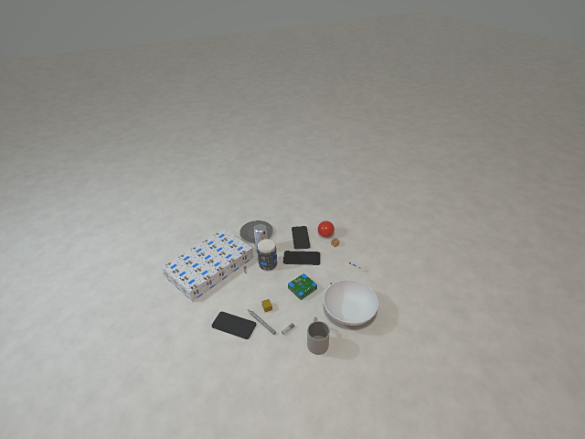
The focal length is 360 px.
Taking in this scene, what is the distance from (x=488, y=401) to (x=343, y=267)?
66.1 centimetres

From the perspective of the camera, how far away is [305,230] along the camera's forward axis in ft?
5.481

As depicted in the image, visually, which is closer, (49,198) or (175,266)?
(175,266)

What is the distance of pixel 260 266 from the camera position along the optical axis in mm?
1494

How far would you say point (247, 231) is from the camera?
168.0 centimetres

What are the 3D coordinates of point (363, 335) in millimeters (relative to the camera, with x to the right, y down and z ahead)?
(245, 400, 1243)

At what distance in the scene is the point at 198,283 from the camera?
1364mm

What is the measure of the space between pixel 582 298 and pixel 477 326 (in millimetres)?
451

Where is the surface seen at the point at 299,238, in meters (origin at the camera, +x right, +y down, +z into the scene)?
(0.031, 0.085, 1.632)

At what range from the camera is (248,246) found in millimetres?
1522

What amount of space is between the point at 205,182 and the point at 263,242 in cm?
75.4

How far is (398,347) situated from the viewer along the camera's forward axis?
47.34 inches

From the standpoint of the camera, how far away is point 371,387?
43.34 inches

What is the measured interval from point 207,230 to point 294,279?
53.6cm

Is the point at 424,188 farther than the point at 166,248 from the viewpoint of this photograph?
Yes

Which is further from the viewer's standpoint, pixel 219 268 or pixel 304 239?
pixel 304 239

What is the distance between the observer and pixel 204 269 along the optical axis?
1.423 m

